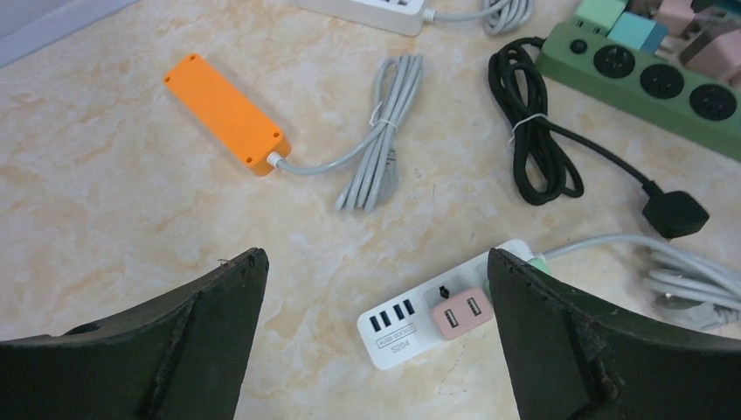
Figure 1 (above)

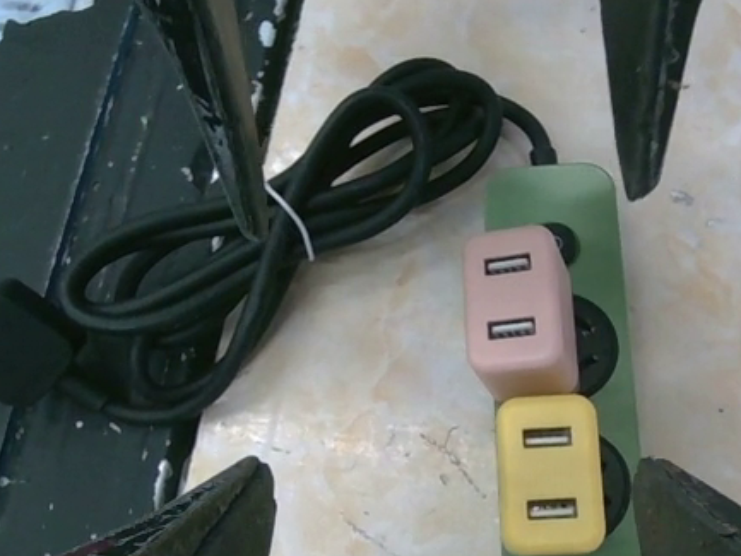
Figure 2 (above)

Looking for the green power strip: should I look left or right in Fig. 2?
Right
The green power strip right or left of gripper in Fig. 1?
Right
